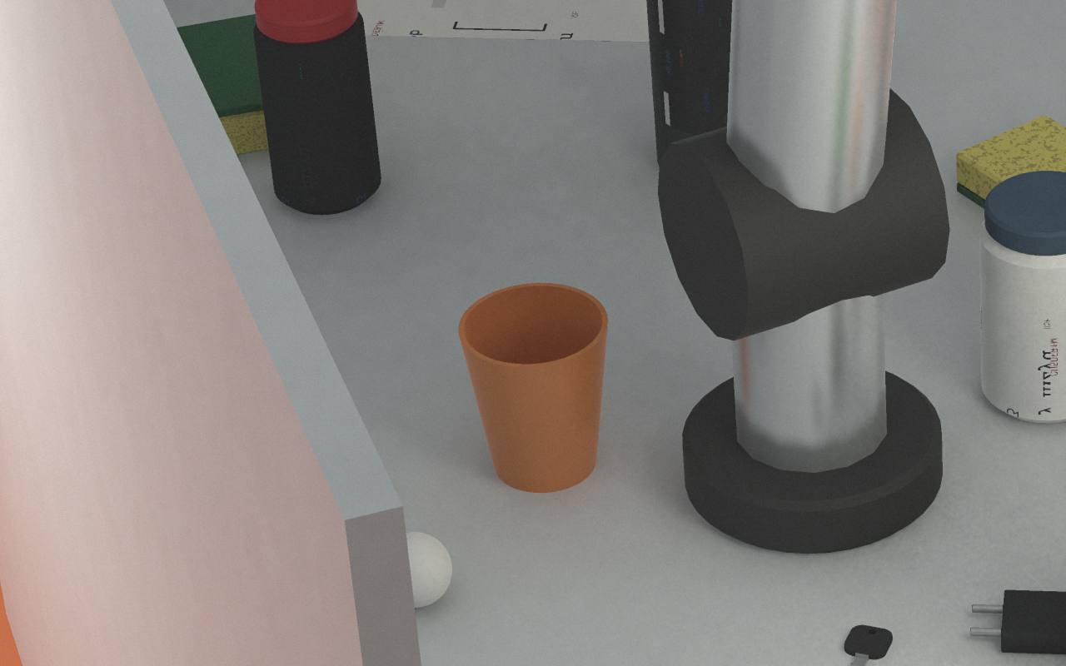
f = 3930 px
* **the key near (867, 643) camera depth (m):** 2.02
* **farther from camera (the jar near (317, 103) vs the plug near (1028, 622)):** jar
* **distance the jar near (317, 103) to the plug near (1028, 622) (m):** 0.59
